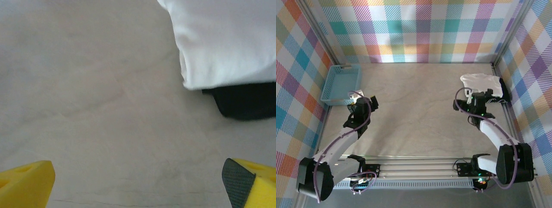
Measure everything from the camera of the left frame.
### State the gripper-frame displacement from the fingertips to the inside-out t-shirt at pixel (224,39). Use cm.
right 8.1, then up 5.8, then forward 10.1

